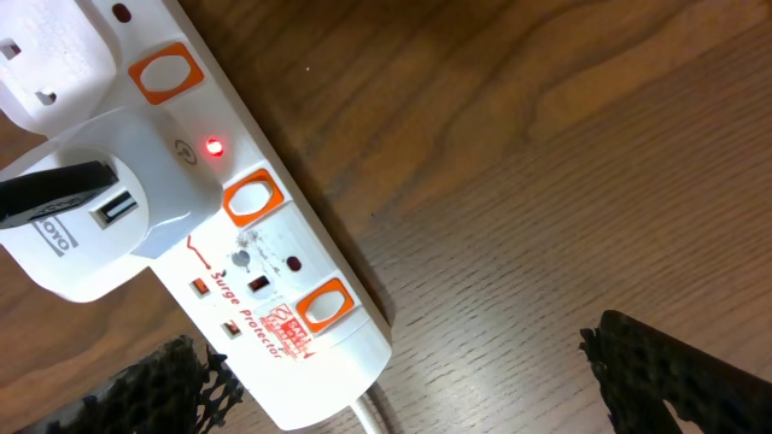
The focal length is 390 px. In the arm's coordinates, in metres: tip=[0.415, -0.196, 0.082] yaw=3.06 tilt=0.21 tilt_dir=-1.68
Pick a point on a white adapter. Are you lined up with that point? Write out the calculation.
White adapter: at (85, 229)
Spot straight below the gripper: (381, 250)
Gap right in the image ≈ -0.089 m
Gap up in the image ≈ 0.025 m
Image right, in the arm's axes = (cos(yaw), sin(yaw)) = (cos(3.06), sin(3.06)) = (-0.997, 0.082)
Image up, in the arm's axes = (-sin(yaw), cos(yaw)) = (-0.082, -0.997)
Move = gap right · image right + gap up · image up = -0.089 · (-0.997, 0.082) + 0.025 · (-0.082, -0.997) = (0.087, -0.032) m
Target = tip + move = (0.415, -0.196) + (0.087, -0.032) = (0.502, -0.228) m
Distance to move = √(0.087² + (-0.032)²) = 0.093 m
Lined up (within 0.02 m)? 0.093 ≥ 0.02, so no
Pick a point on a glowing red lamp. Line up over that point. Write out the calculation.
Glowing red lamp: at (215, 147)
Spot straight below the gripper: (381, 250)
Gap right in the image ≈ -0.062 m
Gap up in the image ≈ 0.047 m
Image right, in the arm's axes = (cos(yaw), sin(yaw)) = (cos(3.06), sin(3.06)) = (-0.997, 0.082)
Image up, in the arm's axes = (-sin(yaw), cos(yaw)) = (-0.082, -0.997)
Move = gap right · image right + gap up · image up = -0.062 · (-0.997, 0.082) + 0.047 · (-0.082, -0.997) = (0.058, -0.052) m
Target = tip + move = (0.415, -0.196) + (0.058, -0.052) = (0.473, -0.248) m
Distance to move = √(0.058² + (-0.052)²) = 0.078 m
Lined up before the move (within 0.02 m)? 0.078 ≥ 0.02, so no
